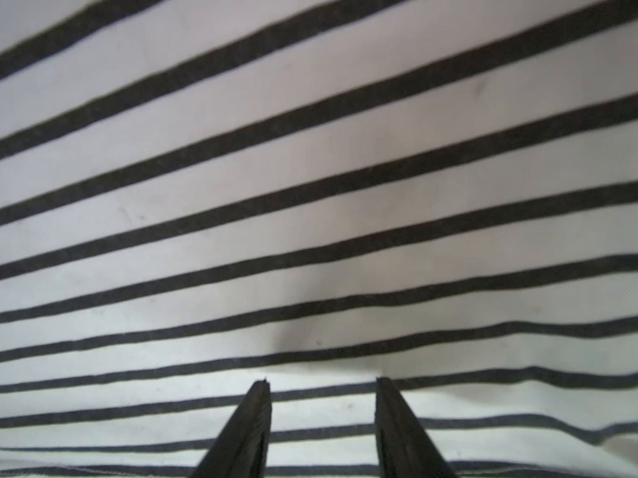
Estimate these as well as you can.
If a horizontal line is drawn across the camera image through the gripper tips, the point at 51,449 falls below it.
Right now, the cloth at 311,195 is 0.065 m from the gripper tips.
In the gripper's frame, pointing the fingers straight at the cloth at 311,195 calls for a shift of 0.004 m to the left and 0.063 m up.
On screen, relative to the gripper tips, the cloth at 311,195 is higher.
